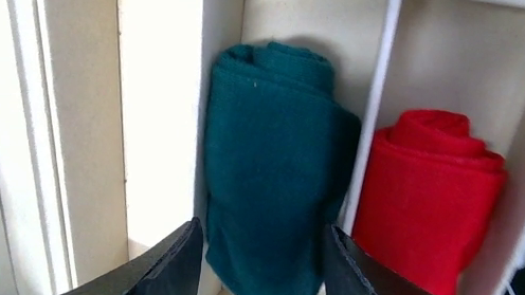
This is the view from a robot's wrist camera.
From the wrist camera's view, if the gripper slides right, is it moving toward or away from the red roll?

toward

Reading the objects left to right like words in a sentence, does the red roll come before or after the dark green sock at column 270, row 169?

after

